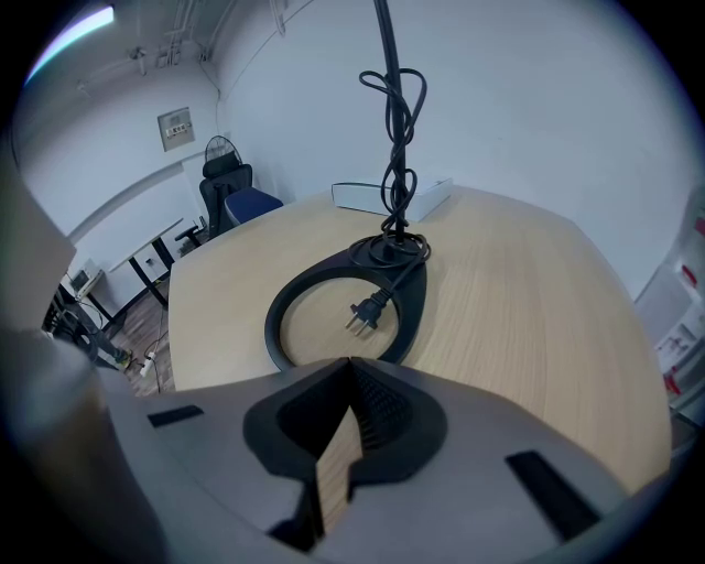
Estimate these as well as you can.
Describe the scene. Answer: A light wood-topped table stands against a white wall, with a black ring-shaped base and upright pole on it. A black cord is wrapped around the pole, and a white box lies behind it. Office chairs and other furniture are in the background, and gripper jaws are in the foreground.
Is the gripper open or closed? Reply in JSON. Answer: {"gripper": "open"}
Find the distance between pixel (x=252, y=272) and the plug at (x=368, y=316). Answer in meters. Round it. Just the number. Answer: 0.21
Depth reading at pixel (x=292, y=317), in meters? Round it. Just the number. Answer: 0.17
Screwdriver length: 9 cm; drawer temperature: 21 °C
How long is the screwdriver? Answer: 9 cm
